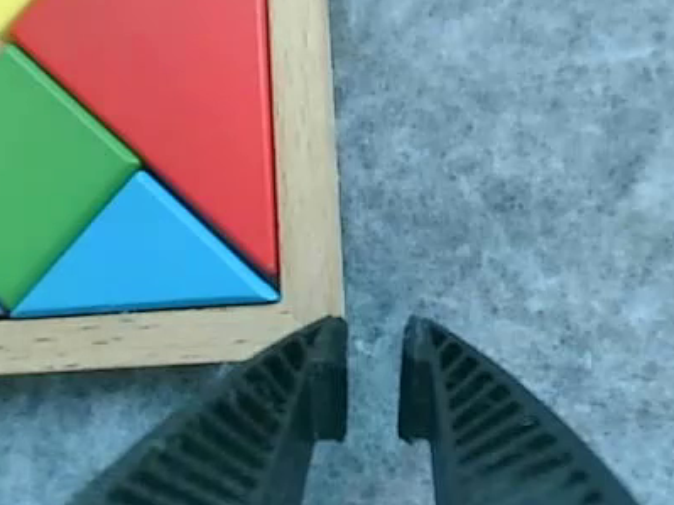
Q1. Less than 7.4 cm between the lens and the spot at pixel x=80, y=294? (Y/N)
A1. N

Q2. Less than 6 cm between the lens and the spot at pixel x=374, y=129? (Y/N)
A2. N

Q3. Less than 30 cm between the lens and the spot at pixel x=554, y=125? (Y/N)
A3. Y

Q4. Less than 10 cm between the lens and the spot at pixel x=387, y=458? (Y/N)
A4. N

